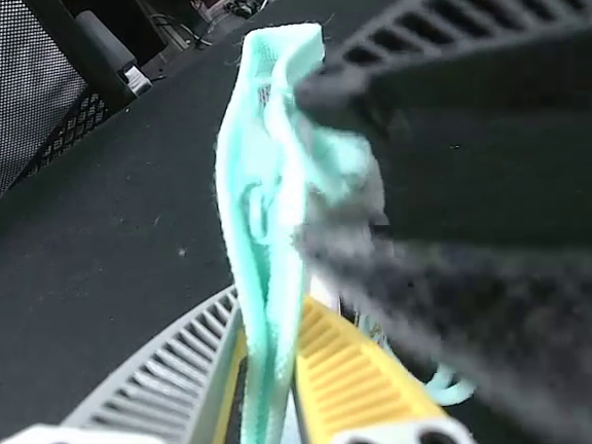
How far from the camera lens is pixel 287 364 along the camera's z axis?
0.343ft

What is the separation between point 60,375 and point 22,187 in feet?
0.53

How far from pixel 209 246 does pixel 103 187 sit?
0.11 meters

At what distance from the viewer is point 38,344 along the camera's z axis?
0.32 metres

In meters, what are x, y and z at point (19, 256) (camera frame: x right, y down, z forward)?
(-0.211, 0.026, 0.352)

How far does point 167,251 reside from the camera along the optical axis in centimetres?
32.2

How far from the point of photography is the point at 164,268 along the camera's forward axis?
317mm

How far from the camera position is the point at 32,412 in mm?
301

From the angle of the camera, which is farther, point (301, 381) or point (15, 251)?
point (15, 251)

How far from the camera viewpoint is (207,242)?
31.6 cm

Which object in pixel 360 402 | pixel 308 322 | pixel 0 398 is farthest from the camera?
pixel 0 398

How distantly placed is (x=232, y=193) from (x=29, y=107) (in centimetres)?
53.1

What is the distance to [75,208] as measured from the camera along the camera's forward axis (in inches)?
14.00

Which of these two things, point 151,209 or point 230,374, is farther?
point 151,209

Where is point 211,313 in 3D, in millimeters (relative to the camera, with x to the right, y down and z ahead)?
(-20, 22, 111)

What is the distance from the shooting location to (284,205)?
0.10m

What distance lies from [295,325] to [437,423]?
3.7cm

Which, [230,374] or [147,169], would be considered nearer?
[230,374]

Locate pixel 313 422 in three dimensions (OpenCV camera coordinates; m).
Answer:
(0.003, 0.035, 0.083)

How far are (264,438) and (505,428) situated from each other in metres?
0.18

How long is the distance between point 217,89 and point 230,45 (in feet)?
0.14

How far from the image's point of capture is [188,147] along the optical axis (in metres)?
0.35

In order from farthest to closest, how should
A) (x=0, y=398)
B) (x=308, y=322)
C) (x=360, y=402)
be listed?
1. (x=0, y=398)
2. (x=308, y=322)
3. (x=360, y=402)
